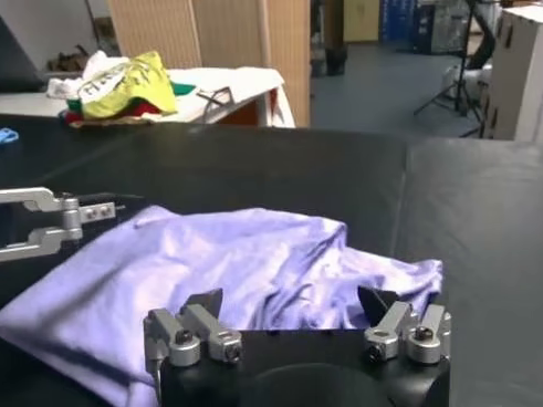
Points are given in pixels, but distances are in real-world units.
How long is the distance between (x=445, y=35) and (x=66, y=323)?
6269 millimetres

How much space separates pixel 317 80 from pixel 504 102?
364.0 cm

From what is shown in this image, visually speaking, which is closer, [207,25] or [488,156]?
[488,156]

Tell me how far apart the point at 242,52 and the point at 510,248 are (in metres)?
2.166

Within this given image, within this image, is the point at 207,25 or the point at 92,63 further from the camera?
the point at 207,25

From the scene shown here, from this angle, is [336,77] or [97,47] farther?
[336,77]

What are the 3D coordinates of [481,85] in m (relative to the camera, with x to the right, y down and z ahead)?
(1.802, -1.008, 3.098)

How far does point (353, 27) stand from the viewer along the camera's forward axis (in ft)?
23.620

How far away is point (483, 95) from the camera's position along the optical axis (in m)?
3.102

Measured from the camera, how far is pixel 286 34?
2285mm

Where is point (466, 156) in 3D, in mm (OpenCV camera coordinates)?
(268, -65, 498)

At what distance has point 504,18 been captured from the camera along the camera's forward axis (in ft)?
4.632

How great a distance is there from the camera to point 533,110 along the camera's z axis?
1075mm

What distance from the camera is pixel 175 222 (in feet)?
1.058

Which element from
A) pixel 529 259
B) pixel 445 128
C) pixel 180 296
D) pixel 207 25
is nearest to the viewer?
pixel 180 296

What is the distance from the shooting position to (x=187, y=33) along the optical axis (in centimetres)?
231.5

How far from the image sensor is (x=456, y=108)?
308.2 cm

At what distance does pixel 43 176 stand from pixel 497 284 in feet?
2.120

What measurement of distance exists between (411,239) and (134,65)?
817mm

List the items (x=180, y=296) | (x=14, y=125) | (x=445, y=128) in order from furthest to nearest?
(x=445, y=128) > (x=14, y=125) > (x=180, y=296)

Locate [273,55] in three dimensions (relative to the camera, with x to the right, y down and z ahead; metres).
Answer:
(0.014, -0.895, 2.221)

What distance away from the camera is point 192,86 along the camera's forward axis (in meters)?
1.022

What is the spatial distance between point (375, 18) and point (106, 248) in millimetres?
7791
